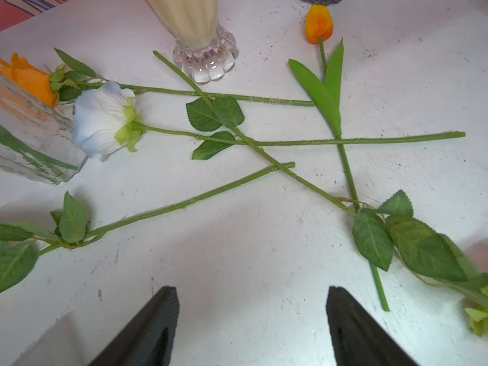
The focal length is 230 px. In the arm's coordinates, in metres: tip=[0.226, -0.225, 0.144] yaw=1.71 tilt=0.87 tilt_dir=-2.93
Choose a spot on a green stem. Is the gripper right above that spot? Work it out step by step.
Green stem: at (148, 214)
Going straight down, the gripper lands at: (263, 285)
Gap right in the image ≈ -0.125 m
Gap up in the image ≈ 0.066 m
Image right, in the arm's axes = (cos(yaw), sin(yaw)) = (cos(1.71), sin(1.71)) = (-0.139, 0.990)
Image up, in the arm's axes = (-sin(yaw), cos(yaw)) = (-0.990, -0.139)
Move = gap right × image right + gap up × image up = -0.125 × (-0.139, 0.990) + 0.066 × (-0.990, -0.139) = (-0.048, -0.133) m
Goal = tip + move = (0.226, -0.225) + (-0.048, -0.133) = (0.178, -0.358) m
Length of the move = √((-0.048)² + (-0.133)²) = 0.141 m
Lined up (within 0.02 m)? 0.141 ≥ 0.02, so no
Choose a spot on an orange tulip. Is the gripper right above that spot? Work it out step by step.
Orange tulip: at (318, 19)
Going straight down, the gripper lands at: (263, 285)
Gap right in the image ≈ 0.078 m
Gap up in the image ≈ 0.282 m
Image right, in the arm's axes = (cos(yaw), sin(yaw)) = (cos(1.71), sin(1.71)) = (-0.139, 0.990)
Image up, in the arm's axes = (-sin(yaw), cos(yaw)) = (-0.990, -0.139)
Move = gap right × image right + gap up × image up = 0.078 × (-0.139, 0.990) + 0.282 × (-0.990, -0.139) = (-0.290, 0.038) m
Goal = tip + move = (0.226, -0.225) + (-0.290, 0.038) = (-0.064, -0.187) m
Length of the move = √((-0.290)² + 0.038²) = 0.292 m
Lined up (within 0.02 m)? 0.292 ≥ 0.02, so no
